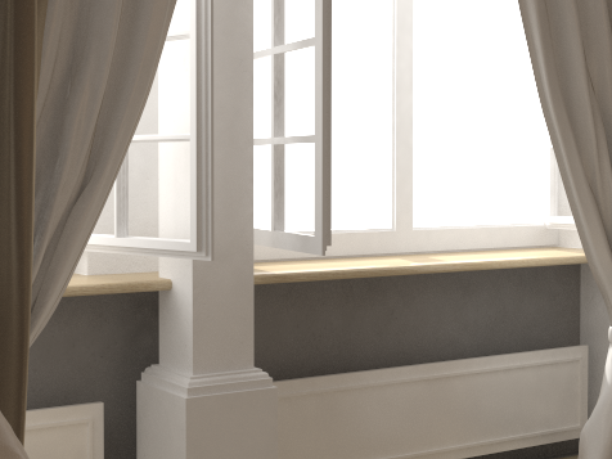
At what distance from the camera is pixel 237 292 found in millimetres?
3227

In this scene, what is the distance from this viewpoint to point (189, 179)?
3138 mm

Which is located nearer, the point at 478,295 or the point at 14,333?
the point at 14,333

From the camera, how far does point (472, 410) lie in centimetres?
411

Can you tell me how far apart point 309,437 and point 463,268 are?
0.77 metres

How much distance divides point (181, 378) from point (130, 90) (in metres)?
0.92

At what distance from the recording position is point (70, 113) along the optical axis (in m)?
2.52

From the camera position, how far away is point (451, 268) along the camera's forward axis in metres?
3.84

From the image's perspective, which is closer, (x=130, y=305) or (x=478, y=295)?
(x=130, y=305)

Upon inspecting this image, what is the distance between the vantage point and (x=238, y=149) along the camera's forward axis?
321cm

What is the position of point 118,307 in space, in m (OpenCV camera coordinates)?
(-0.56, 0.24, 3.42)

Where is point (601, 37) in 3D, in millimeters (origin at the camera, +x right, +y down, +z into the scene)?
(889, -579, 3492)

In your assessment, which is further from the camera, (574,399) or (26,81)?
(574,399)

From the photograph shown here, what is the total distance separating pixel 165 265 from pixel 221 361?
32cm

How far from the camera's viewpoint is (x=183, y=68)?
10.3 ft

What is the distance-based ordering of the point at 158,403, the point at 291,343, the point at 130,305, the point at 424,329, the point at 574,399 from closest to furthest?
the point at 158,403 < the point at 130,305 < the point at 291,343 < the point at 424,329 < the point at 574,399

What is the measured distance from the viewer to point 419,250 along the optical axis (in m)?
4.22

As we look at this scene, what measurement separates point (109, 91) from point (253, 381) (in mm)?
1001

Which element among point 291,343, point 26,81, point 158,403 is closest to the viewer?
point 26,81

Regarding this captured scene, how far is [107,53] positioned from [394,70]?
177 cm

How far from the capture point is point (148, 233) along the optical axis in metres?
3.46

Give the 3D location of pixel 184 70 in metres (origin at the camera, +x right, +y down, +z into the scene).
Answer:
(-0.34, -0.44, 3.14)

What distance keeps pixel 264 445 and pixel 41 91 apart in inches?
50.3
